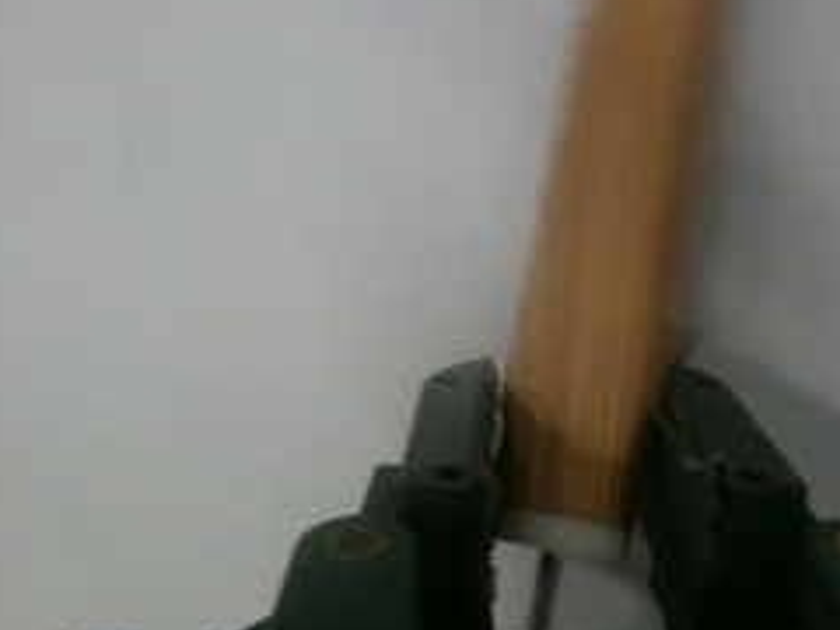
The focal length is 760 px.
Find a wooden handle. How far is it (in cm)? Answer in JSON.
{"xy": [593, 334], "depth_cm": 9.1}
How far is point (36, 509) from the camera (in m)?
0.145
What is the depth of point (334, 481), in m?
0.130
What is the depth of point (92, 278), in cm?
14.5
